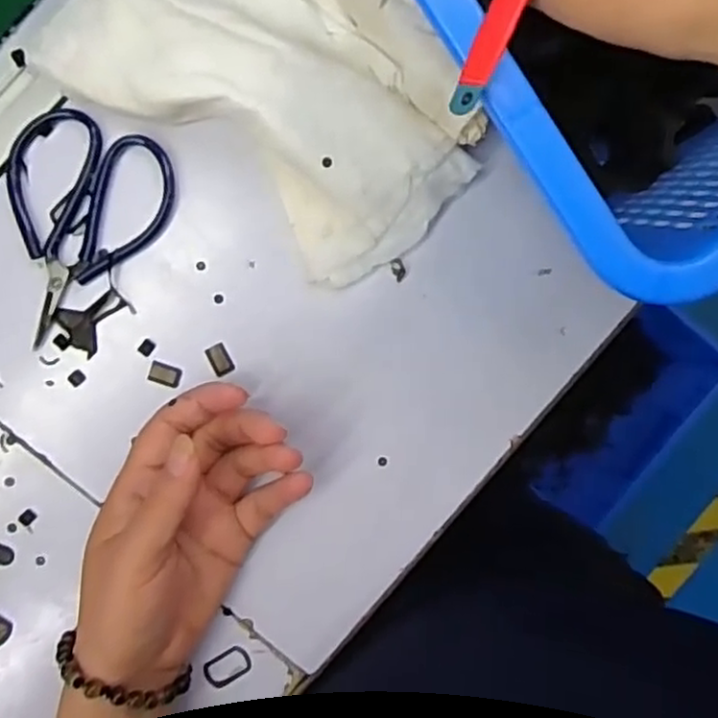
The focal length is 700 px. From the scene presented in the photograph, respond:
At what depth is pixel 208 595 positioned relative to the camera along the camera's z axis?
14.10 inches

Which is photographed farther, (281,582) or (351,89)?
(281,582)

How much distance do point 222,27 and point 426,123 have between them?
10.9 cm

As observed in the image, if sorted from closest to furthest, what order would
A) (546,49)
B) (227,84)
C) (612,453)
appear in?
(546,49), (227,84), (612,453)

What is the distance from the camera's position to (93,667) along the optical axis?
1.049 feet

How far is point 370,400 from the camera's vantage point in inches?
15.00

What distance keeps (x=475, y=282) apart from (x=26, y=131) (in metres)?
0.245

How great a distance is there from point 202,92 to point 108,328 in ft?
0.424

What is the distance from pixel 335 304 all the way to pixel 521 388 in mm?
113

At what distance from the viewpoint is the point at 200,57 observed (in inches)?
13.28

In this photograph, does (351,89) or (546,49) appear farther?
(351,89)

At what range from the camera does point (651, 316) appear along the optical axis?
1.035 m

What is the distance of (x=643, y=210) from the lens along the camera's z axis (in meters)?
0.340

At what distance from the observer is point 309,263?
1.216 ft

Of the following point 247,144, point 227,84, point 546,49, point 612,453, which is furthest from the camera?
point 612,453

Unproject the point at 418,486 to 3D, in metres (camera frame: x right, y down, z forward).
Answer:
(0.033, 0.070, 0.386)

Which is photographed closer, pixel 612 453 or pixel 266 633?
pixel 266 633

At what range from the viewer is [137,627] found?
0.315m

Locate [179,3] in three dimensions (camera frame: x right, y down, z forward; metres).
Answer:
(-0.088, -0.173, 0.341)

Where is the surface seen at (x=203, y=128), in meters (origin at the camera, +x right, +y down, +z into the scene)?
(-0.081, -0.119, 0.362)

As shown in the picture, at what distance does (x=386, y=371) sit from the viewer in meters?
0.381

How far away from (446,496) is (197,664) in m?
0.162

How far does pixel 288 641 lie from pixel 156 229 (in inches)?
9.19
